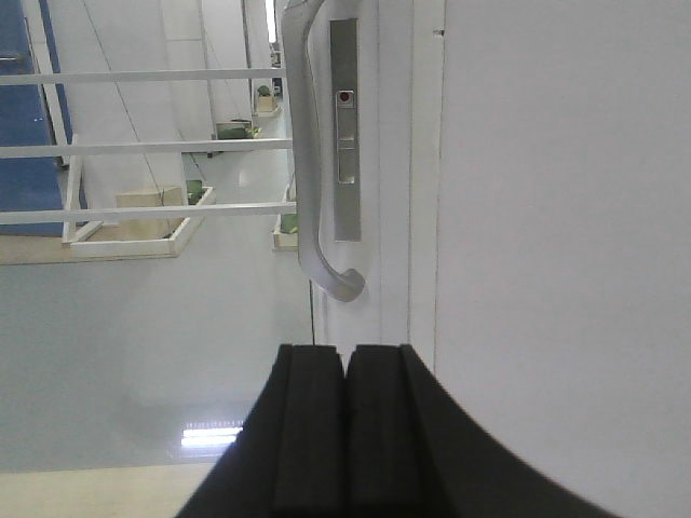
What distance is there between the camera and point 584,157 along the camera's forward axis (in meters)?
0.54

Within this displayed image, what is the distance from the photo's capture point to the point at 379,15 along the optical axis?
481 millimetres

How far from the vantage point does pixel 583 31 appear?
0.50 meters

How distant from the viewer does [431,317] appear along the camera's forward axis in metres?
0.59

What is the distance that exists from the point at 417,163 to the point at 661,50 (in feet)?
0.82

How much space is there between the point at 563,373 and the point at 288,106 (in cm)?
43.4

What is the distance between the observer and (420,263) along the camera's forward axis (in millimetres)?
568

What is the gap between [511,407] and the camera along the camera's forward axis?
0.64 meters

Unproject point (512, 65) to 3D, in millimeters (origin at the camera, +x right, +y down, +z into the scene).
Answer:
(157, -166, 509)

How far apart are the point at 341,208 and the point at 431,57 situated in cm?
16.4

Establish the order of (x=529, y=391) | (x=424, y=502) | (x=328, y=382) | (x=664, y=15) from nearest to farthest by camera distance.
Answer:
1. (x=424, y=502)
2. (x=328, y=382)
3. (x=664, y=15)
4. (x=529, y=391)

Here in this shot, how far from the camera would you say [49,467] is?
132.7 cm

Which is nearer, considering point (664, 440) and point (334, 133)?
point (334, 133)

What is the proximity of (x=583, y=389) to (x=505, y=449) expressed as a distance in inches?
24.52

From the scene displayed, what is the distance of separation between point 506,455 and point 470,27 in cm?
48.2

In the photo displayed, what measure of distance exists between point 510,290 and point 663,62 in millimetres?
266

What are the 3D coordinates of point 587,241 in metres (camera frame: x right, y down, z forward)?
(0.258, 0.000, 0.574)

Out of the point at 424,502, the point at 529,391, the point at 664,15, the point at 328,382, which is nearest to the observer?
the point at 424,502

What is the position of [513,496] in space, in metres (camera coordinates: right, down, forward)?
(0.022, 0.033, 0.070)

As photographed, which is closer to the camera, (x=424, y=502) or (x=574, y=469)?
(x=424, y=502)

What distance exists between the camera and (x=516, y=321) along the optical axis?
0.60 meters

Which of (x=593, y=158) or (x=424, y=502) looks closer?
(x=424, y=502)

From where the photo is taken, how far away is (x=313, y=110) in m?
0.46
